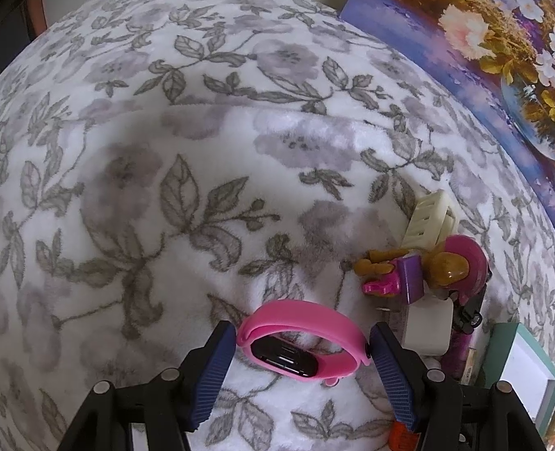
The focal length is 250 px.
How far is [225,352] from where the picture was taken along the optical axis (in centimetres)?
9.1

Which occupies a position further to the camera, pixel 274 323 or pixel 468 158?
pixel 468 158

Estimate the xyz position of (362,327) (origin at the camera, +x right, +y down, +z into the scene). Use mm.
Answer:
(54, 64, 143)

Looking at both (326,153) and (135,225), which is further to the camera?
(326,153)

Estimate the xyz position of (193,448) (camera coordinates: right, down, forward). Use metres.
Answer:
(-0.056, 0.131, 0.101)

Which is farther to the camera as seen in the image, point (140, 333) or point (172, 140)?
point (172, 140)

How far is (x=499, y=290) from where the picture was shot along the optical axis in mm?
171

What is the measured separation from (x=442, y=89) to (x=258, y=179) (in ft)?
0.966

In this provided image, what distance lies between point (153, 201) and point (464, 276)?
18.3 centimetres

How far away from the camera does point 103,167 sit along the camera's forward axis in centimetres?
14.2

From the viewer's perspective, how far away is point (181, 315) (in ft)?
0.417

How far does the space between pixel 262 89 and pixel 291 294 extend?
6.27 inches

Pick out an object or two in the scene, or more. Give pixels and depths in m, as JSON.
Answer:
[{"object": "floral blanket", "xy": [172, 174], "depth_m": 0.150}, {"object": "black screen", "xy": [286, 357], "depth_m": 0.114}]

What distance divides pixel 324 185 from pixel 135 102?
163 mm

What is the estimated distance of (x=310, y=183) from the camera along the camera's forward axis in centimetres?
16.6

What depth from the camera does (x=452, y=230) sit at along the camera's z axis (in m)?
0.152

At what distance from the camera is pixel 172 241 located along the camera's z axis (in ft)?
0.454

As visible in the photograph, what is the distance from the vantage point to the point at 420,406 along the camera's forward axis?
1.98 inches
